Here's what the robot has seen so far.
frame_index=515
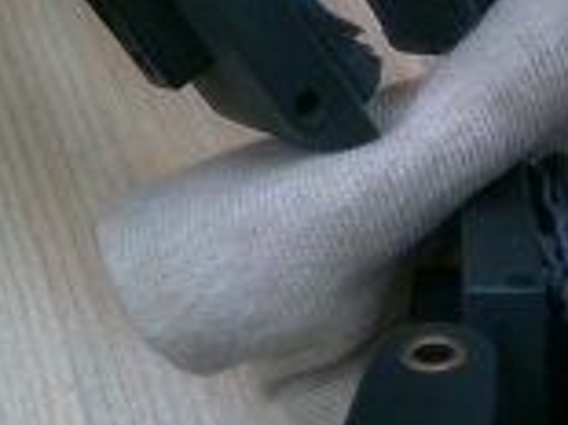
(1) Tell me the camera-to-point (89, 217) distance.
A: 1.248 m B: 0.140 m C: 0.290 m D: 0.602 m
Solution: B
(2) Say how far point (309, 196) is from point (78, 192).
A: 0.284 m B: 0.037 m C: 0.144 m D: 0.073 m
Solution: D
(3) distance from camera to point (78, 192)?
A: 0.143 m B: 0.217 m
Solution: A
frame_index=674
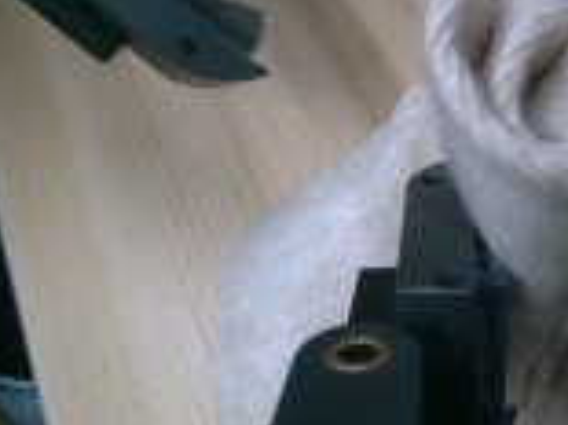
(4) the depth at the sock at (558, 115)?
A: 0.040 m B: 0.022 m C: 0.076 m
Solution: C
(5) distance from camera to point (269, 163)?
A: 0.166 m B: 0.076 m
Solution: A
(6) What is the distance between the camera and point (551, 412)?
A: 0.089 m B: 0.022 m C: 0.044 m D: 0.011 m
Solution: A
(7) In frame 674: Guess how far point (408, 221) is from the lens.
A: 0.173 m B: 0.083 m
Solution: B
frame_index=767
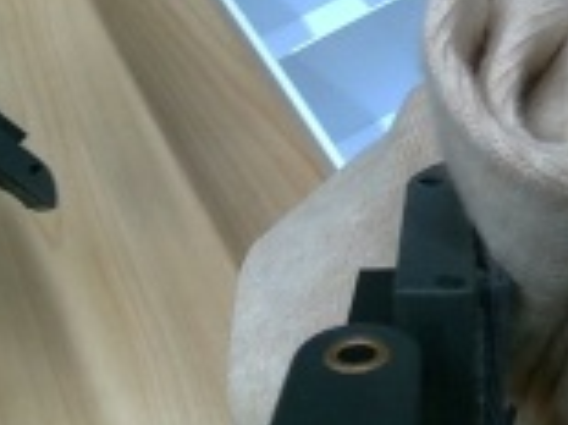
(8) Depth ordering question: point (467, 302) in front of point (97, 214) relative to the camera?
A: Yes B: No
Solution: A
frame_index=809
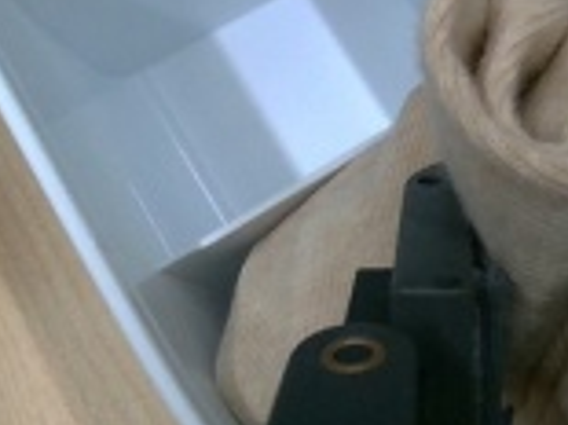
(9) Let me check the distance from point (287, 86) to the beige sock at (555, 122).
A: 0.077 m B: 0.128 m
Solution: B
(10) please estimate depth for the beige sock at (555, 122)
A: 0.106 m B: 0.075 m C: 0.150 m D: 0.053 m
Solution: B
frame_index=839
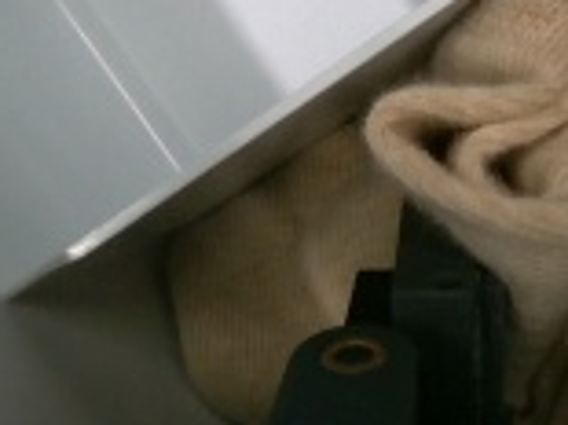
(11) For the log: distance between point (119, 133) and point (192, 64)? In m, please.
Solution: 0.016 m
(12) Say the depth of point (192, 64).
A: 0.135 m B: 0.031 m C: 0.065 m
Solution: A
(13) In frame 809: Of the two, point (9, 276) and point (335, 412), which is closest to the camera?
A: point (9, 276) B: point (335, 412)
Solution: B
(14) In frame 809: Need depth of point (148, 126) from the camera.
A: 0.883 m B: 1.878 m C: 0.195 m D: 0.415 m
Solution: C
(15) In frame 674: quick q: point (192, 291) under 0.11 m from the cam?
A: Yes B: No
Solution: B
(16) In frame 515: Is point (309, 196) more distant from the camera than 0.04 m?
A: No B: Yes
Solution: B
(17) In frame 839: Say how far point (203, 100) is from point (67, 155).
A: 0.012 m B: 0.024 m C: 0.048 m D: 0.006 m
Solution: B
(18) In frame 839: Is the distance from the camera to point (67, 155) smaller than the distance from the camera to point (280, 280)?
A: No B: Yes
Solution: A
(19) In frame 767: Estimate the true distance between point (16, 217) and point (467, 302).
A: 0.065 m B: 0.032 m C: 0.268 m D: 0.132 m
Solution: C
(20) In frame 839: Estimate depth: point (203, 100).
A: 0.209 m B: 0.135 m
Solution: B
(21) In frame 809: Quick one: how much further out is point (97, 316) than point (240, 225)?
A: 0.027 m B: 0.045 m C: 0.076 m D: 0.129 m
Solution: C
